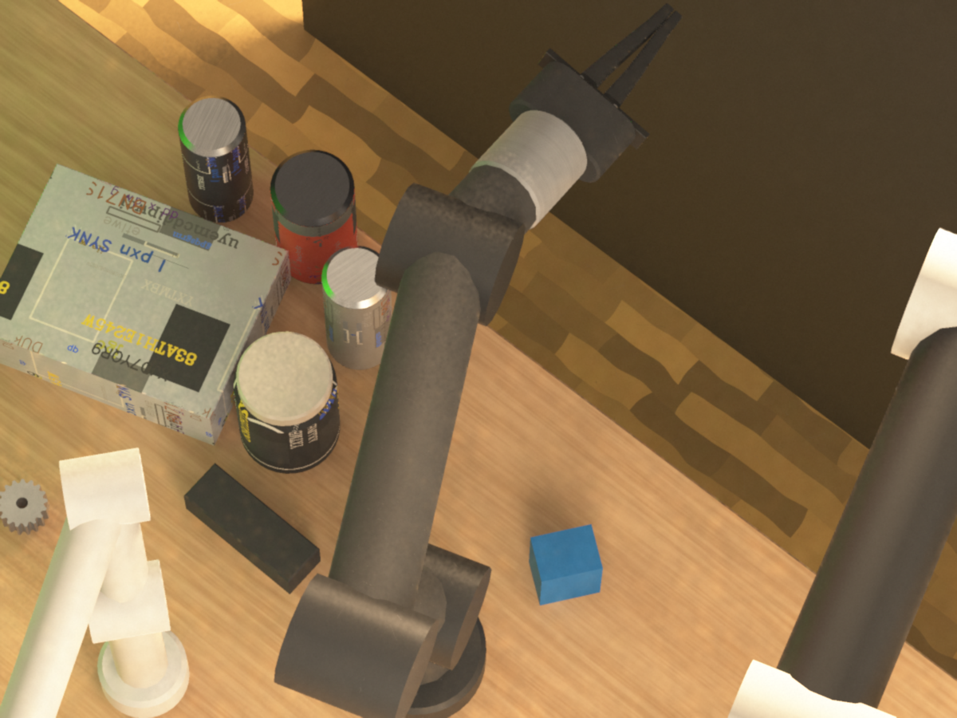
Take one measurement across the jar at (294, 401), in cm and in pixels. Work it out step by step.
Physical size ≈ 7.8 cm
Opposite edges: (236, 406), (337, 398)
Apparent size = √((337 - 236)² + (406 - 398)²) = 101 px
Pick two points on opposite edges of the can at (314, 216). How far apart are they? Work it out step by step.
Physical size ≈ 6.4 cm
Opposite edges: (274, 221), (355, 212)
Apparent size = √((355 - 274)² + (221 - 212)²) = 81 px
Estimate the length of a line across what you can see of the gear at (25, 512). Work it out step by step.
Physical size ≈ 4.0 cm
Opposite edges: (25, 482), (25, 531)
Apparent size = 531 - 482 = 49 px
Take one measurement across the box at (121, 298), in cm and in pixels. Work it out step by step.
Physical size ≈ 20.4 cm
Opposite edges: (11, 255), (248, 347)
Apparent size = √((248 - 11)² + (347 - 255)²) = 254 px
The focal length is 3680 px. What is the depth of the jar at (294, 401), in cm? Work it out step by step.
Distance = focal length · physical size / apparent size = 3680 · 7.8 / 101 = 284.2 cm
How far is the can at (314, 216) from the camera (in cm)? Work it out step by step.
Distance = focal length · physical size / apparent size = 3680 · 6.4 / 81 = 290.8 cm
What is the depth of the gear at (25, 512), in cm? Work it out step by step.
Distance = focal length · physical size / apparent size = 3680 · 4.0 / 49 = 300.4 cm
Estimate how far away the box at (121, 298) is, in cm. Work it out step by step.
Distance = focal length · physical size / apparent size = 3680 · 20.4 / 254 = 295.6 cm
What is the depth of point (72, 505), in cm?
258.1
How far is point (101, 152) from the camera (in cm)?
300.9
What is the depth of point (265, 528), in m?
2.85
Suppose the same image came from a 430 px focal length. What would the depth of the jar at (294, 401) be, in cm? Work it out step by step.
Distance = focal length · physical size / apparent size = 430 · 7.8 / 101 = 33.2 cm
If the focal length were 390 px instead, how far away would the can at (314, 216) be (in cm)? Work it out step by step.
Distance = focal length · physical size / apparent size = 390 · 6.4 / 81 = 30.8 cm
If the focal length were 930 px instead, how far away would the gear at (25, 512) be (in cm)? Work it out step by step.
Distance = focal length · physical size / apparent size = 930 · 4.0 / 49 = 75.9 cm
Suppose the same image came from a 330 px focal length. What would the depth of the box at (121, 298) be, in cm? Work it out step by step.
Distance = focal length · physical size / apparent size = 330 · 20.4 / 254 = 26.5 cm
